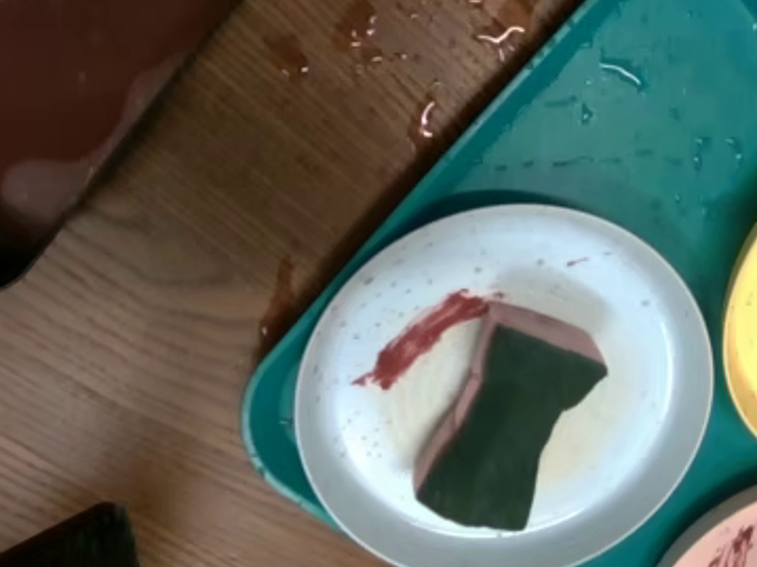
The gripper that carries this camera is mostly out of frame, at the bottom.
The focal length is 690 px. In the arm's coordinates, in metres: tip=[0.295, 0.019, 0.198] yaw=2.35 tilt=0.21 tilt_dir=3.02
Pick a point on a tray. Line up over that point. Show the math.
Tray: at (699, 85)
Where the gripper would land: (386, 231)
Error right in the picture ≈ 0.133 m
Error up in the picture ≈ 0.057 m
Picture right, in the arm's axes = (cos(yaw), sin(yaw)) = (cos(2.35), sin(2.35)) = (-0.703, 0.711)
Picture up, in the arm's axes = (-sin(yaw), cos(yaw)) = (-0.711, -0.703)
Move = error right · picture right + error up · picture up = 0.133 · (-0.703, 0.711) + 0.057 · (-0.711, -0.703) = (-0.134, 0.054) m
Target = tip + move = (0.295, 0.019) + (-0.134, 0.054) = (0.161, 0.073) m
Distance to move = √((-0.134)² + 0.054²) = 0.144 m
Lined up to begin with (within 0.02 m)? 0.144 ≥ 0.02, so no
